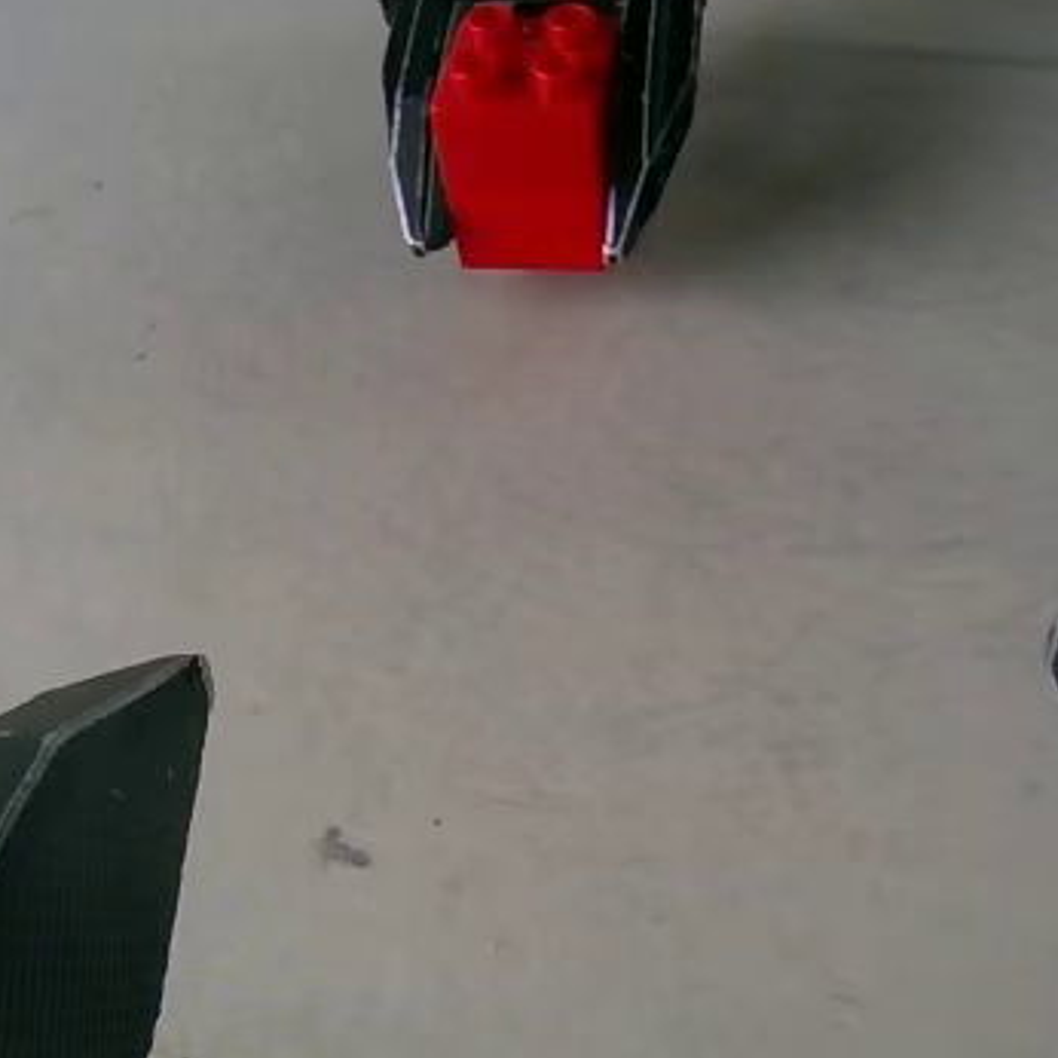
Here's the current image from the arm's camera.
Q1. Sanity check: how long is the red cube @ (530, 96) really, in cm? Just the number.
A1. 5

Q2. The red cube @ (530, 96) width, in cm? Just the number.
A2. 3

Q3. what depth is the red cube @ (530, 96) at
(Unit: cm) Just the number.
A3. 22

